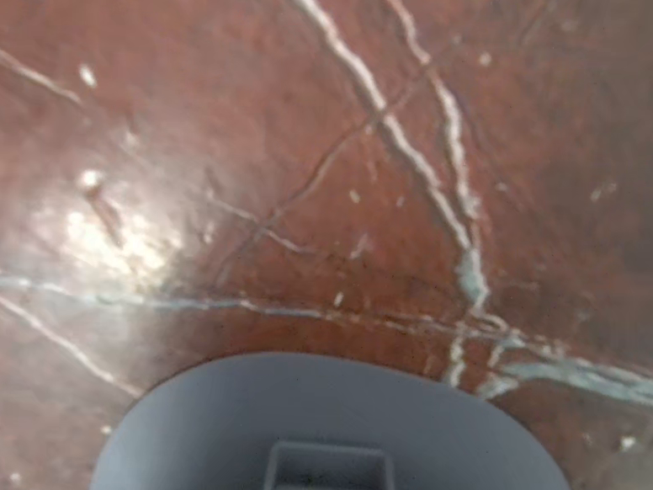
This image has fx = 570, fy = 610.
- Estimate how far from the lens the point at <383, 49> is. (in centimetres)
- Somewhere near 7.0 centimetres.
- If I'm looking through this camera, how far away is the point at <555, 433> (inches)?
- 3.3 inches from the camera.
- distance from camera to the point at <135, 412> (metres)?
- About 0.086 metres from the camera.
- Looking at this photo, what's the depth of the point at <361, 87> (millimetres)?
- I'd estimate 72 millimetres.
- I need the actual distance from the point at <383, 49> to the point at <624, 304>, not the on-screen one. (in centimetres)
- It's about 4.6 centimetres.
